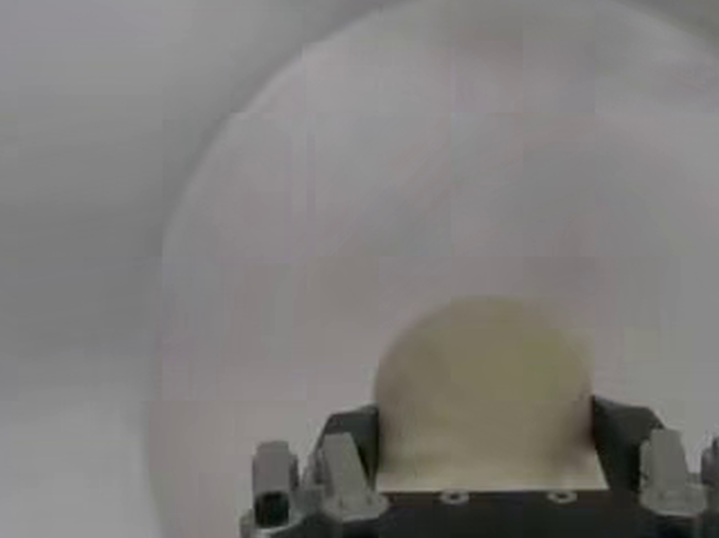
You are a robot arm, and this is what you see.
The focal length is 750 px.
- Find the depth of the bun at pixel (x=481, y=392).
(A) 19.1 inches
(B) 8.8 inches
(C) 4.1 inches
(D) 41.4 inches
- B
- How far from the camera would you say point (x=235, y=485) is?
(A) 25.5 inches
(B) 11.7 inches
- B
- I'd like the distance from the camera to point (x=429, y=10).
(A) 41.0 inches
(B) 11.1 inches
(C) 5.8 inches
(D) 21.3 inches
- B
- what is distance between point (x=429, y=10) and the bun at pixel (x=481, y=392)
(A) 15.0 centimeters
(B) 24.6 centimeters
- A
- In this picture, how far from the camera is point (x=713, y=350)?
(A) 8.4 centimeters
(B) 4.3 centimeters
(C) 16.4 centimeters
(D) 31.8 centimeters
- D
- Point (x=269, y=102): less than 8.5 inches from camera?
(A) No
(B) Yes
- A
